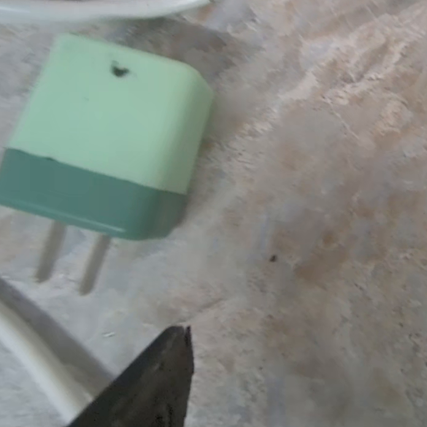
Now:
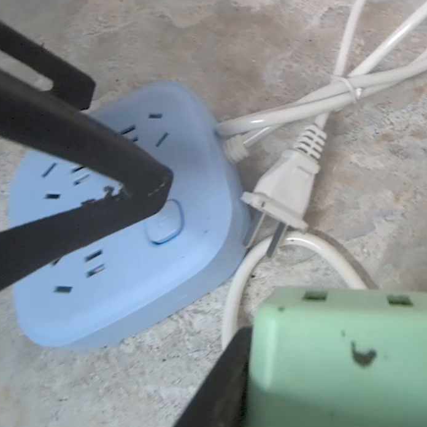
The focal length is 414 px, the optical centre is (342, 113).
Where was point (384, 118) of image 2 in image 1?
hidden
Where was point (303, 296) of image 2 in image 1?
moved
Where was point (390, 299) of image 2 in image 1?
moved
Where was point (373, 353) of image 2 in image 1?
moved
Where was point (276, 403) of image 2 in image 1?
moved
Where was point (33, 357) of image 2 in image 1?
out of view
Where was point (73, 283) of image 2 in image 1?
out of view
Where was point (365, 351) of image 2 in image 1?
moved
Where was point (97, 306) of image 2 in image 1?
out of view
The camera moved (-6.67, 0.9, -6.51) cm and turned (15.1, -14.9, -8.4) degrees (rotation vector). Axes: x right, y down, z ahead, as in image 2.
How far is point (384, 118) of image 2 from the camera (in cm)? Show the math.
Match in image 1: hidden, so can't triangulate
Depth ≈ 21.8 cm
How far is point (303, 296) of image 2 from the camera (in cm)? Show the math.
Match in image 1: it moved, so can't triangulate
Depth ≈ 8.8 cm
